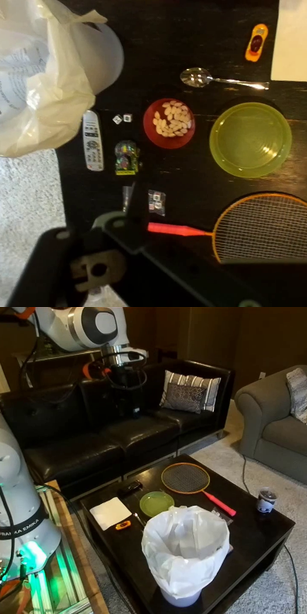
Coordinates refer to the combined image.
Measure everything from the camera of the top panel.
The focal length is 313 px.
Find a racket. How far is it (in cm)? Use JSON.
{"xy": [271, 225], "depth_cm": 83.2}
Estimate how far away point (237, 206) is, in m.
0.827
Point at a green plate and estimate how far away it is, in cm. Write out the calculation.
Location: (250, 138)
Edge pixels: (209, 140), (292, 140)
Size in the image = 292 - 209 = 83 px
Actual size ≈ 19.2 cm
Depth = focal length * actual size / size in the image = 313 * 19.2 / 83 = 72.4 cm
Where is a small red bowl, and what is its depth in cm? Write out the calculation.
Location: (169, 144)
Edge pixels: (143, 124), (195, 124)
Size in the image = 195 - 143 = 52 px
Actual size ≈ 12.8 cm
Depth = focal length * actual size / size in the image = 313 * 12.8 / 52 = 77.0 cm
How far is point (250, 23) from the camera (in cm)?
64.9
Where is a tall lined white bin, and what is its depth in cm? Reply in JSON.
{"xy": [70, 85], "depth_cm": 47.4}
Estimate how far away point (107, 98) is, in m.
0.777
